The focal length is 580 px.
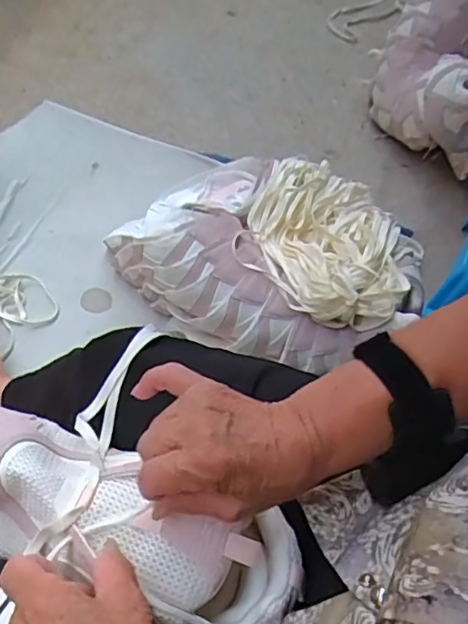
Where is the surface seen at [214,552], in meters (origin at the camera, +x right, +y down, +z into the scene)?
(-0.013, 0.156, 0.369)

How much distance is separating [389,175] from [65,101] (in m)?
0.664

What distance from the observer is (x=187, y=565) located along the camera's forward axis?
1.183 ft

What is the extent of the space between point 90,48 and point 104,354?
3.283 feet

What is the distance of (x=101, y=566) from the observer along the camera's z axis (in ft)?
1.056

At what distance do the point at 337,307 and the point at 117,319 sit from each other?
0.367m

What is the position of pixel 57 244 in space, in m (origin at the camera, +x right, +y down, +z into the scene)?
(-0.302, -0.114, 0.981)

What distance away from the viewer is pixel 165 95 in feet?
4.120

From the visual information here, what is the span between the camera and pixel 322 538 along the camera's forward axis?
0.393 metres

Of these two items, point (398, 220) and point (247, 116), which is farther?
point (247, 116)

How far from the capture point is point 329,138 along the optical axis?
122.4 cm

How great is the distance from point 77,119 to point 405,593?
3.668 feet

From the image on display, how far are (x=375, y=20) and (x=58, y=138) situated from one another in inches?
34.19

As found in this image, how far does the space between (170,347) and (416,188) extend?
80.7 centimetres

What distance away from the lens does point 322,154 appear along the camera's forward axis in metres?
1.211

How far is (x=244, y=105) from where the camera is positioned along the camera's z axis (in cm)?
124.5

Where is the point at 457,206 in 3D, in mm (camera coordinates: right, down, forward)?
(412, -195, 1104)

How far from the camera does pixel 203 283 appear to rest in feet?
2.606

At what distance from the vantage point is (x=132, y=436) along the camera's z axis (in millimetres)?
454

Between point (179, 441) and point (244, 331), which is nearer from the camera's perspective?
point (179, 441)

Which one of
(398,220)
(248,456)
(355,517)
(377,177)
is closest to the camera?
(248,456)

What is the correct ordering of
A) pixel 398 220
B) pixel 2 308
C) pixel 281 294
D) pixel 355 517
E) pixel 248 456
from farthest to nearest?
pixel 398 220
pixel 2 308
pixel 281 294
pixel 355 517
pixel 248 456

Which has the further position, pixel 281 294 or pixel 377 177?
pixel 377 177
